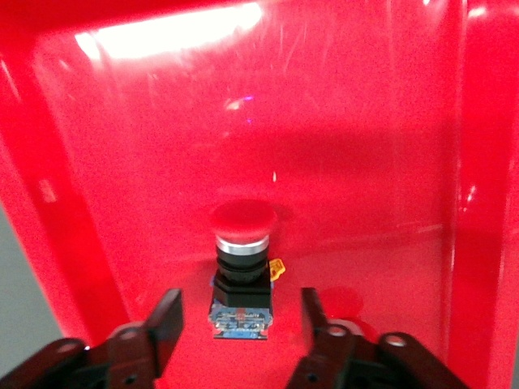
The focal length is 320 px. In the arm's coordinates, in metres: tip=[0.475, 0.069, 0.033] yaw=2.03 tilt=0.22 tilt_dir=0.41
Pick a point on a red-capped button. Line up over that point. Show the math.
Red-capped button: at (241, 262)
Where the gripper would land: (243, 306)
Error right in the picture ≈ 0.000 m
Error up in the picture ≈ 0.027 m
Picture right, in the arm's axes = (cos(yaw), sin(yaw)) = (cos(2.03), sin(2.03)) = (-0.443, 0.896)
Picture up, in the arm's axes = (-sin(yaw), cos(yaw)) = (-0.896, -0.443)
Move = error right * picture right + error up * picture up = 0.000 * (-0.443, 0.896) + 0.027 * (-0.896, -0.443) = (-0.024, -0.012) m
Target = tip + move = (0.475, 0.069) + (-0.024, -0.012) = (0.451, 0.057) m
Length of the move = sqrt((-0.024)^2 + (-0.012)^2) = 0.027 m
Lined up before moving (within 0.02 m)? 0.027 >= 0.02, so no
